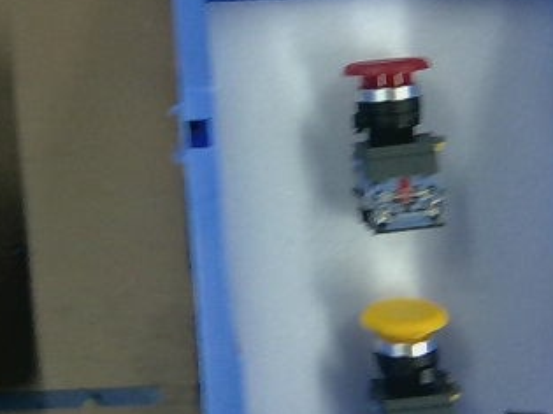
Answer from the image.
the red-capped button near (395, 142) depth value	0.385 metres.
camera range to the surface at (246, 11)	0.404 metres.
line length the yellow-capped button near (406, 381) to the red-capped button near (395, 142)	0.113 metres.
point-to-point distance the surface at (304, 386)–the surface at (423, 358)	0.065 metres.
the yellow-capped button near (406, 381) camera depth	0.401 metres.
